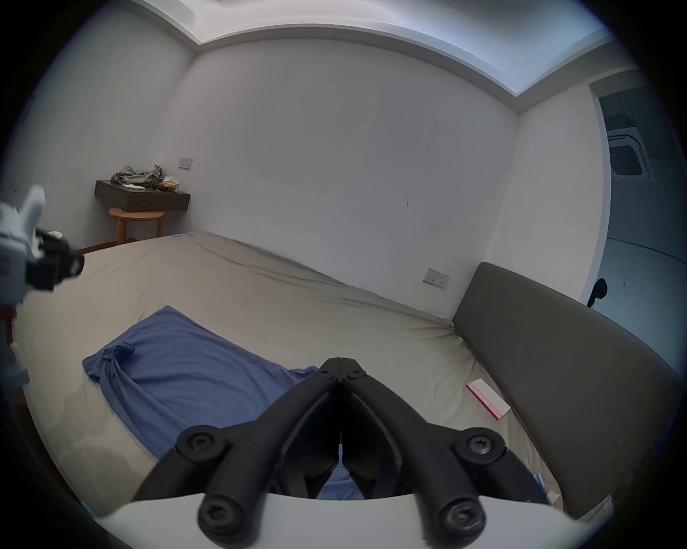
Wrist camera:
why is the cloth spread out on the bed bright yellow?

The cloth on the bed is blue, not yellow.

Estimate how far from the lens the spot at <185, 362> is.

Around 14.2 inches.

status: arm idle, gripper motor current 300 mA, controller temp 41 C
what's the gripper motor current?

300 mA

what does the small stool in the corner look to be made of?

Wood

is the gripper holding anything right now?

No, nothing visible in its jaws

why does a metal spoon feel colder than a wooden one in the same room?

Metal conducts heat away from your hand faster than wood does.

